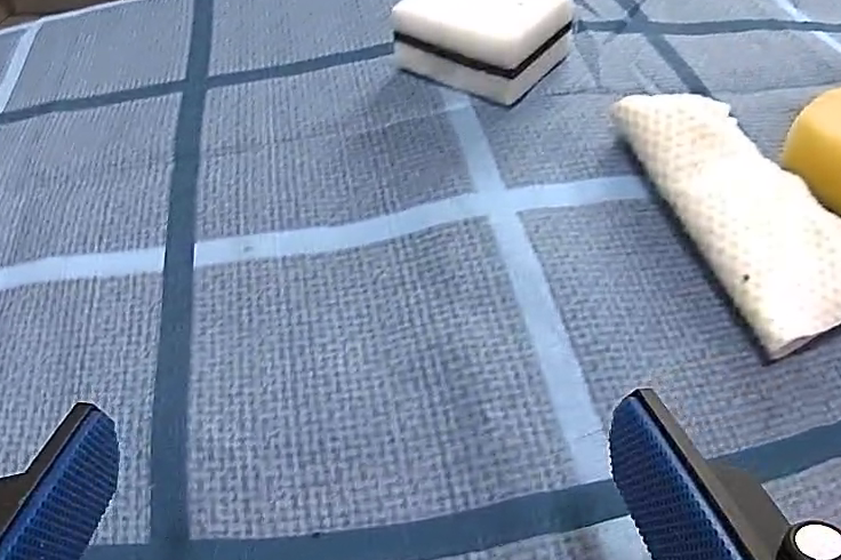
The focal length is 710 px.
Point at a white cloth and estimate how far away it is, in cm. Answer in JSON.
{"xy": [794, 268], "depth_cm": 17.8}
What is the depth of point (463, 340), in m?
0.189
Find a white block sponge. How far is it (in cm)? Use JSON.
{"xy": [489, 36], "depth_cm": 24.9}
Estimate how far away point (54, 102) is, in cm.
30.7
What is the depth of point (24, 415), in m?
0.182
